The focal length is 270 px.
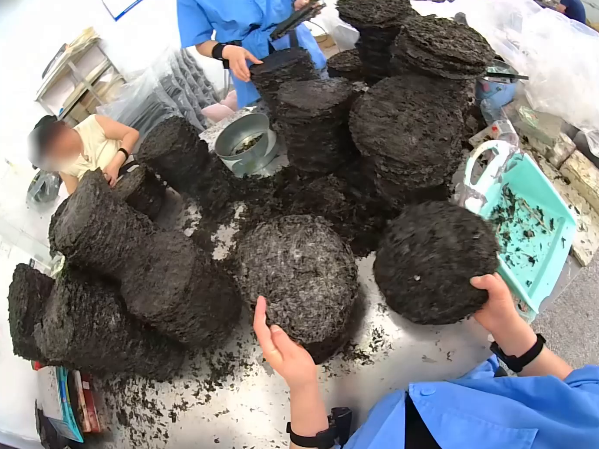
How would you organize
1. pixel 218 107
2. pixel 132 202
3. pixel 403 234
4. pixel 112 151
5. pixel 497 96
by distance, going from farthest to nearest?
pixel 218 107 → pixel 112 151 → pixel 132 202 → pixel 497 96 → pixel 403 234

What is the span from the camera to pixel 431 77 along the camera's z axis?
460 millimetres

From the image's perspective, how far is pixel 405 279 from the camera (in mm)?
398

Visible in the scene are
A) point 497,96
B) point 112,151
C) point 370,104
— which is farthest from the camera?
point 112,151

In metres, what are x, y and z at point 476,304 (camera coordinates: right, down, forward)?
(0.255, 0.117, 0.315)

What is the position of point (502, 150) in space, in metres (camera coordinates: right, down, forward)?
(0.387, -0.146, 0.394)

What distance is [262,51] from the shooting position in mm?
866

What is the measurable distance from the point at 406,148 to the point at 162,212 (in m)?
0.881

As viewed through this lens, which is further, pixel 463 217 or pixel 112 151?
pixel 112 151

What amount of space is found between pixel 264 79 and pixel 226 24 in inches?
13.79

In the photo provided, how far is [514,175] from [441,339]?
0.417 meters

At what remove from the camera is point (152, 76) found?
161.4 cm

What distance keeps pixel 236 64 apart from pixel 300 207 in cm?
53.3

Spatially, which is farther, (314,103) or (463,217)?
(314,103)

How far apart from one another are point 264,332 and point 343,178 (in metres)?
0.457

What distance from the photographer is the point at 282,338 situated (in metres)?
0.340

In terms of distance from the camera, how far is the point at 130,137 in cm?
113.0

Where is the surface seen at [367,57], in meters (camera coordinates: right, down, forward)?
(0.198, -0.520, 0.695)

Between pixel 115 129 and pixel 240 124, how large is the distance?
750mm

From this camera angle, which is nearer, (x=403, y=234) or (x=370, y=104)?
(x=403, y=234)

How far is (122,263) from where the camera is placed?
0.512 meters

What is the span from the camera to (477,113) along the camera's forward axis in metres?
0.639

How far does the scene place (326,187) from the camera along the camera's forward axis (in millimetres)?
646
